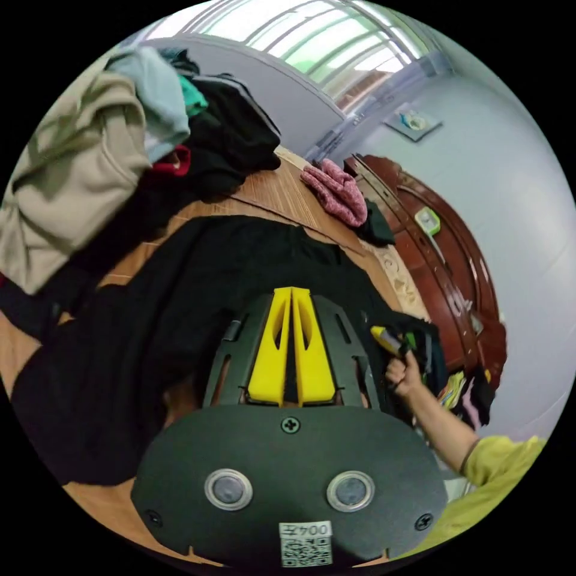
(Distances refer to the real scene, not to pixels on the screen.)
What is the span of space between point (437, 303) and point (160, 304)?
1.348 metres

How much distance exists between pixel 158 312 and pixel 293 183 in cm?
80.0

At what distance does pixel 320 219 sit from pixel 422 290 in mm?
867

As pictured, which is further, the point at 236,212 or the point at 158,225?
the point at 236,212

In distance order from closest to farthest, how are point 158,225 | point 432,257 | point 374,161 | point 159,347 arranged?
point 159,347, point 158,225, point 432,257, point 374,161

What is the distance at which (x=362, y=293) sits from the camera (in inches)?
21.21

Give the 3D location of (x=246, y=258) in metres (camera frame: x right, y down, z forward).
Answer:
(-0.082, -0.065, 0.314)

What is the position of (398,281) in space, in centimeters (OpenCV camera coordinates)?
(70.7, -6.9, 96.6)

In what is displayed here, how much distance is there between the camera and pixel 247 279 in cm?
29.2

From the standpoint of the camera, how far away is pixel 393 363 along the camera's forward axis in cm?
39.6

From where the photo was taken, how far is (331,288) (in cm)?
44.0

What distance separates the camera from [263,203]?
47.3 cm

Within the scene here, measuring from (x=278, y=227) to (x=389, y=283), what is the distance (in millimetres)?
818

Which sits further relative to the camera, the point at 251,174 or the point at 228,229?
the point at 251,174

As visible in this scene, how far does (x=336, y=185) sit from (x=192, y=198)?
0.680 meters

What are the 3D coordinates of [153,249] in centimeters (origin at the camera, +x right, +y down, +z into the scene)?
(-23.5, -7.4, 23.0)

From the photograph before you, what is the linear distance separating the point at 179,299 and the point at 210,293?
4.7 centimetres

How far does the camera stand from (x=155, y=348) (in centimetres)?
16.6

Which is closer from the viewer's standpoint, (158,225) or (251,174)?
(158,225)

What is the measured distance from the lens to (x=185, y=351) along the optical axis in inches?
7.24

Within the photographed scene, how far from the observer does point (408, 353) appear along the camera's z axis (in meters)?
0.377

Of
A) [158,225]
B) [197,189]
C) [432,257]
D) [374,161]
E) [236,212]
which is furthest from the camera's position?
[374,161]

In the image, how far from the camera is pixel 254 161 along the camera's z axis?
0.460 metres
